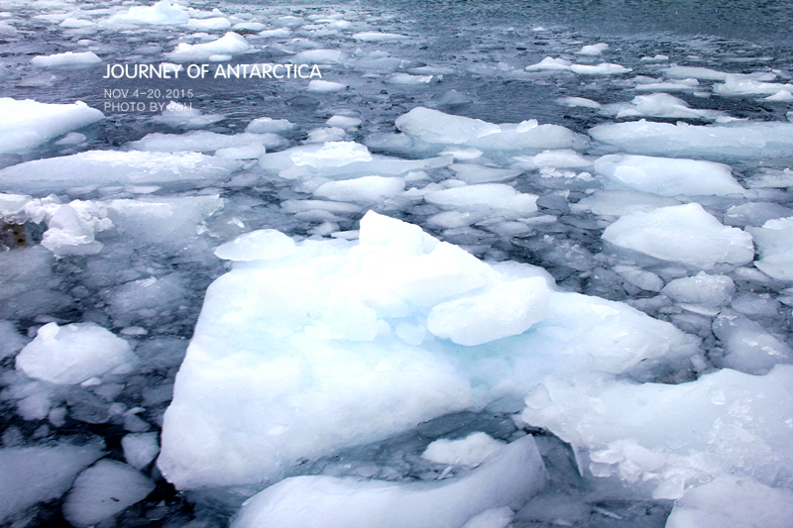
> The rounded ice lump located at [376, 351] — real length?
Approximately 7.2 feet
